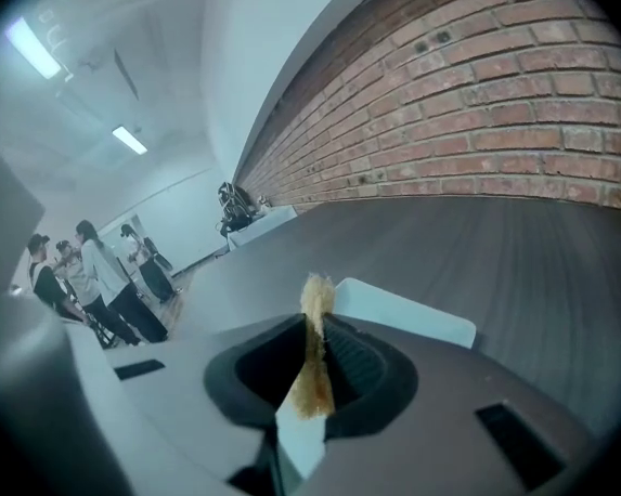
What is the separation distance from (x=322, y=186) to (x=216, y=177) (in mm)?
3902

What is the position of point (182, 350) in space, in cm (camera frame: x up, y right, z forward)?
(-20.2, -24.3, 24.3)

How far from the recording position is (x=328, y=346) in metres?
0.10

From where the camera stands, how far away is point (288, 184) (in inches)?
50.02

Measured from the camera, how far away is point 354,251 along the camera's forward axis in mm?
352

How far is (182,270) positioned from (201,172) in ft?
8.27

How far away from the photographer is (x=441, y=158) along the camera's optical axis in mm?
357

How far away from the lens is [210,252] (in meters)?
3.86

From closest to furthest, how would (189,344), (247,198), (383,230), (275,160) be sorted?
1. (189,344)
2. (383,230)
3. (275,160)
4. (247,198)

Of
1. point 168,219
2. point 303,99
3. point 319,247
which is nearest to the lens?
point 319,247

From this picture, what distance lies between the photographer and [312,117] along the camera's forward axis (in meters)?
0.67

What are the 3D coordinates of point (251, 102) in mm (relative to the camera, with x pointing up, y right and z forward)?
(903, -372, 763)

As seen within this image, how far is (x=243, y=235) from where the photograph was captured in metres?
1.21

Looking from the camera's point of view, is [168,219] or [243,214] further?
[168,219]

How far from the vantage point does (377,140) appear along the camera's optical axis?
0.49 meters

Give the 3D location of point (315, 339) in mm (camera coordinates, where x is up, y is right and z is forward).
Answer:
(-63, 4, 105)

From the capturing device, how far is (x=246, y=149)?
1.42 meters

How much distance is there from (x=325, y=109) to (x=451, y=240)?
718 millimetres

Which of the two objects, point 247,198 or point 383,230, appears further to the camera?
point 247,198

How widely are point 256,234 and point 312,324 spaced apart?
1227 millimetres

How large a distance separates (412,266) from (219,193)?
1.64 m

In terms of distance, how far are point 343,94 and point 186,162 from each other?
14.479 feet
